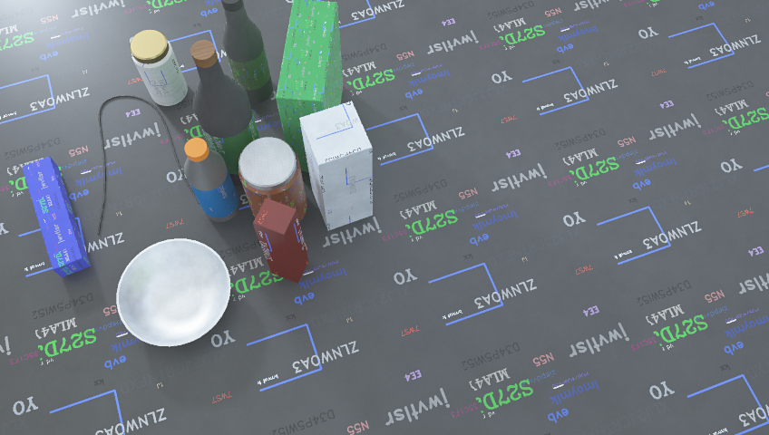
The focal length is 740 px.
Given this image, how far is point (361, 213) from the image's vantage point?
1.131 m

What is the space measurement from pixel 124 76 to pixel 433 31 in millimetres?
537

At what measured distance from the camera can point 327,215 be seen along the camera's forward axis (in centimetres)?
109.1

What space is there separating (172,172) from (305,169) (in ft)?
0.697

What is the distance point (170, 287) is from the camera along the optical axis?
1.097 meters

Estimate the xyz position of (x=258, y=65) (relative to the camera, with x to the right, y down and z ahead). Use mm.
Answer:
(-196, -238, 1153)

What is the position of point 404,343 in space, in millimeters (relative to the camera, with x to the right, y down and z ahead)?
(30, 184, 1071)

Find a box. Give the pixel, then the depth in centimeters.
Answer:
[339, 164], 96.5 centimeters

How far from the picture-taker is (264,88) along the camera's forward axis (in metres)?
1.210

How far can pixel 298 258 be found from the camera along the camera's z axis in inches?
41.52

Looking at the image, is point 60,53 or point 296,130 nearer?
point 296,130

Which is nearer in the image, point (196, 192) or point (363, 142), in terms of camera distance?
point (363, 142)

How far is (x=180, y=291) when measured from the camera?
1.095 m

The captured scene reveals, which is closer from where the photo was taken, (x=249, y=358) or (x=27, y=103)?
(x=249, y=358)

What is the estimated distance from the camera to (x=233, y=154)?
3.541ft

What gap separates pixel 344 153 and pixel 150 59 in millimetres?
376

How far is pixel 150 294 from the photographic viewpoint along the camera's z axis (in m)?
1.092

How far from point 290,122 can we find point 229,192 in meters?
0.143
